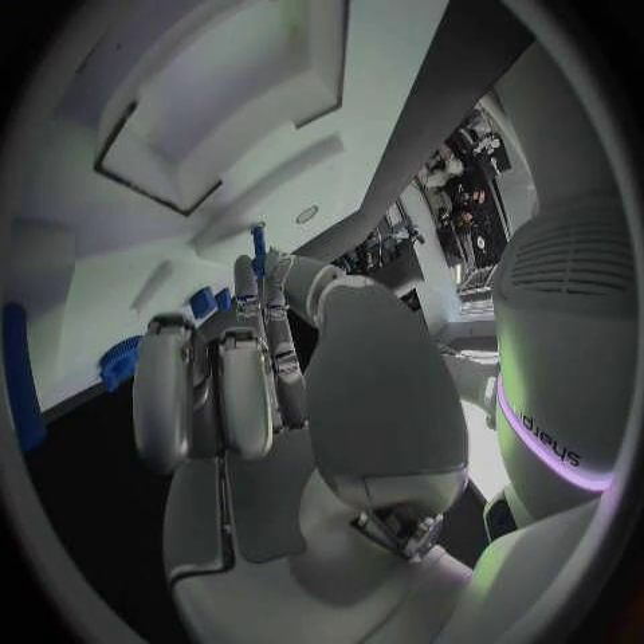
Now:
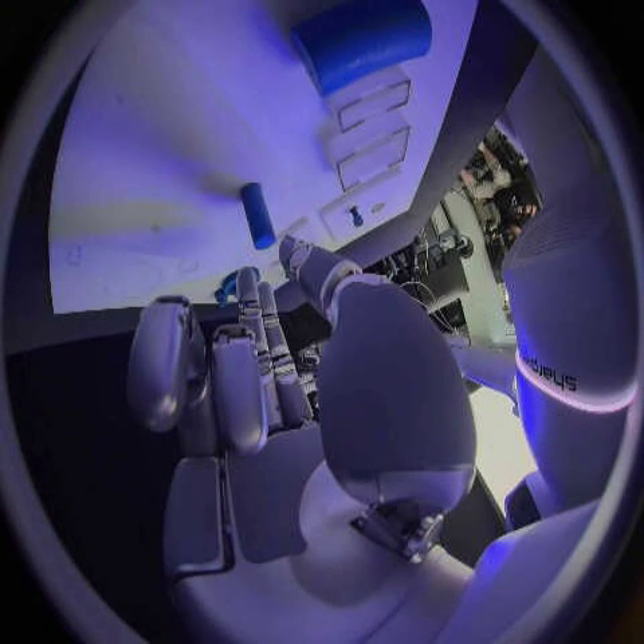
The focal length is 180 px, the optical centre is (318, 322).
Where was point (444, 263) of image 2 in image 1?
[398, 254]
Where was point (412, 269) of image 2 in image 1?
[365, 264]
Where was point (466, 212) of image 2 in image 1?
[417, 201]
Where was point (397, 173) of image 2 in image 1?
[338, 157]
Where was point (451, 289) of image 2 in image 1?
[406, 278]
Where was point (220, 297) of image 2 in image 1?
[110, 377]
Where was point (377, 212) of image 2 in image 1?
[311, 221]
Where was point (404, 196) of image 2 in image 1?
[352, 193]
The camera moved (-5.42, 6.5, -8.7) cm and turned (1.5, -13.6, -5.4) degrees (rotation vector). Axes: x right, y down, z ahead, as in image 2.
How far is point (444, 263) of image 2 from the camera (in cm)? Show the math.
In image 1: (398, 254)
Lens distortion: too large to triangulate
Depth by eye ≈ 131.2 cm
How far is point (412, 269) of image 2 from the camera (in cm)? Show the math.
In image 1: (365, 264)
Lens distortion: too large to triangulate
Depth by eye ≈ 85.3 cm
